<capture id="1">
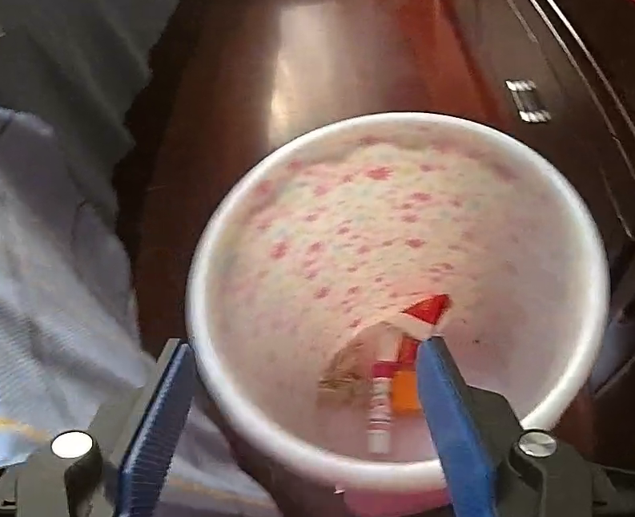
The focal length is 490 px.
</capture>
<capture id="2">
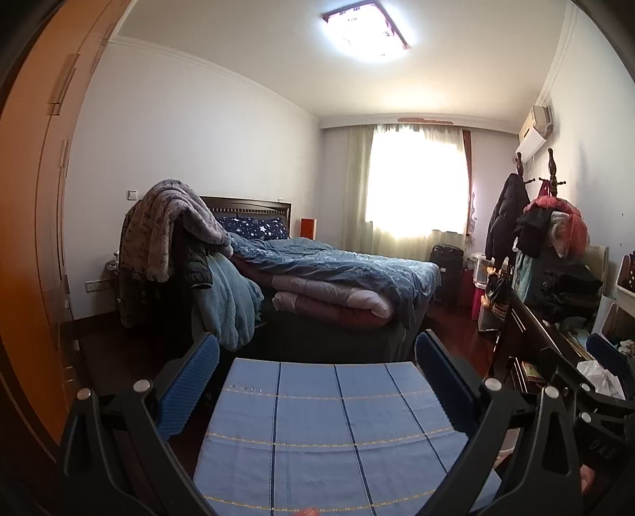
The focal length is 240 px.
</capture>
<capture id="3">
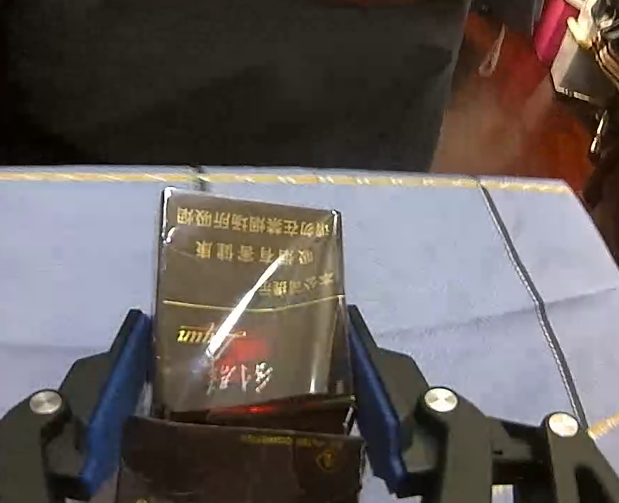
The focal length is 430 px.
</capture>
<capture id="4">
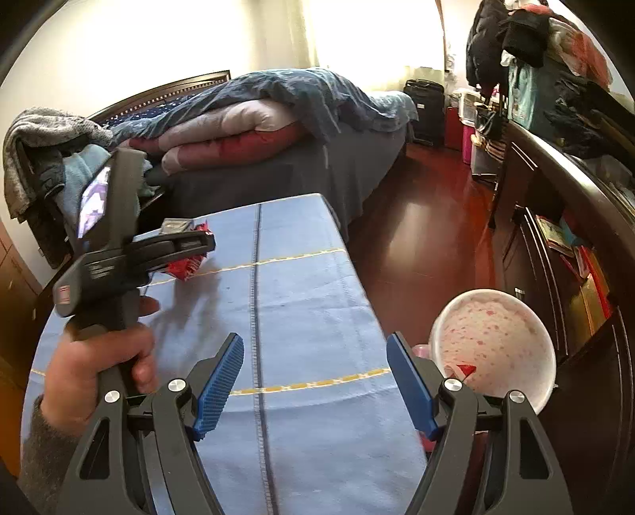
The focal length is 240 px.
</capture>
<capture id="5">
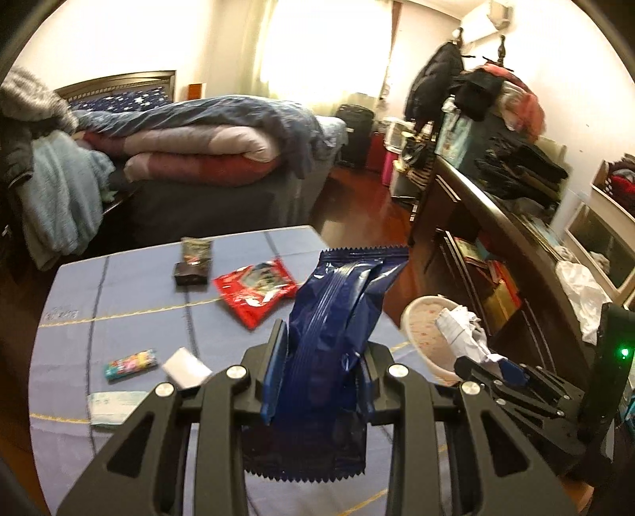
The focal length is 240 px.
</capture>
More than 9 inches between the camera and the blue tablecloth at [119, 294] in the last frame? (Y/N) Y
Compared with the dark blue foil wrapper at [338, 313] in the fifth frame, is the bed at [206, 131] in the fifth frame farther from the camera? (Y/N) Y
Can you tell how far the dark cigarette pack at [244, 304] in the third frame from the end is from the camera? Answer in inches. ~4.3 inches
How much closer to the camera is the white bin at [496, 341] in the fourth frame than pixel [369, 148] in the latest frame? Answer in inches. 87.6 inches
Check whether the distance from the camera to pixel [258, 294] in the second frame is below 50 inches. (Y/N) Y
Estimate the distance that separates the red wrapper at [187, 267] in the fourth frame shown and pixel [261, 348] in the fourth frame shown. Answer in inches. ~4.9 inches
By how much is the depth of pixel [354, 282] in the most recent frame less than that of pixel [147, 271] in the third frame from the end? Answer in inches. 2.2 inches
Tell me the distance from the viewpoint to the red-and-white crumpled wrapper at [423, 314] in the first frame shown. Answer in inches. ~17.8 inches
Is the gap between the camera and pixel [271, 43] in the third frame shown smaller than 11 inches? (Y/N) N
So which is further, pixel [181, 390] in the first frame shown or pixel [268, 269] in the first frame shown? pixel [268, 269] in the first frame shown
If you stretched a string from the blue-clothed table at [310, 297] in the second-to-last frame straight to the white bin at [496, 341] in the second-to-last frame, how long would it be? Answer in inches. ~14.8 inches
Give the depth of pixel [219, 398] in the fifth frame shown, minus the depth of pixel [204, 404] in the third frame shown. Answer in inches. -1.4 inches
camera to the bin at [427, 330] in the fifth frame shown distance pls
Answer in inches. ~23.7 inches
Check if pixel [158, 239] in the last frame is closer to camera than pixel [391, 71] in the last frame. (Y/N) Y
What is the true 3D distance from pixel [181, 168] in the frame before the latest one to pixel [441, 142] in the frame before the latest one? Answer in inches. ~98.8 inches
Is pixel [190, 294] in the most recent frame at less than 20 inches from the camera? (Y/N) Y
